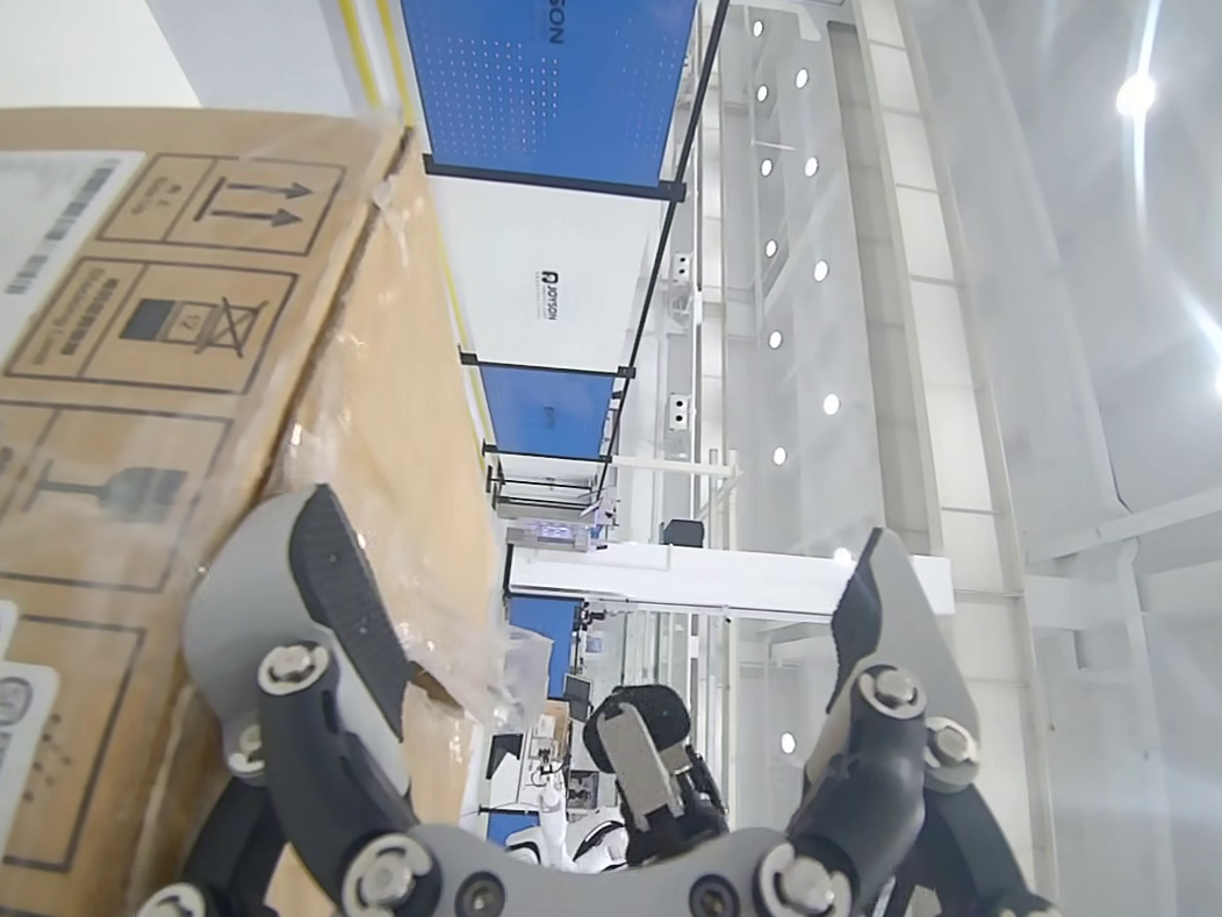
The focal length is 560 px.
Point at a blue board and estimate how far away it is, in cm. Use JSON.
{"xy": [547, 19], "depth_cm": 168.8}
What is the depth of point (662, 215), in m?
2.384
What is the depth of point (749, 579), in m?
7.141
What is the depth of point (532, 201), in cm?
236.5
